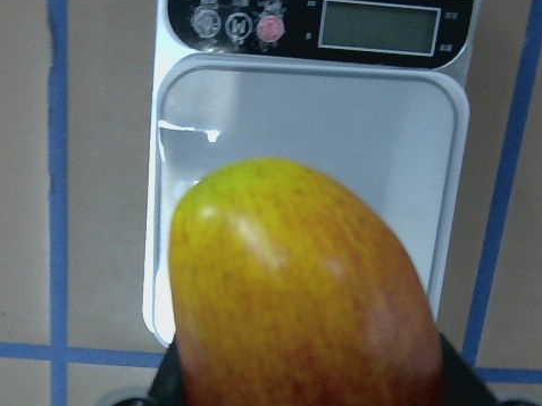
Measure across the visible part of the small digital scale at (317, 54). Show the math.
True span: about 14.8 cm
Edge pixels: (152, 135), (461, 154)
Apparent span = sqrt((461 - 152)^2 + (154 - 135)^2) = 310 px
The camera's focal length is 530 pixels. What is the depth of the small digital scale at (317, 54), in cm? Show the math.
Distance = focal length * true span / apparent span = 530 * 14.8 / 310 = 25.3 cm
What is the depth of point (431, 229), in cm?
26.9
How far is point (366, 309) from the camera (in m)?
0.114
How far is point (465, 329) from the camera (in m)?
0.323
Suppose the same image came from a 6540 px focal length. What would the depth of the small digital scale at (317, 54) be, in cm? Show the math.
Distance = focal length * true span / apparent span = 6540 * 14.8 / 310 = 312.2 cm
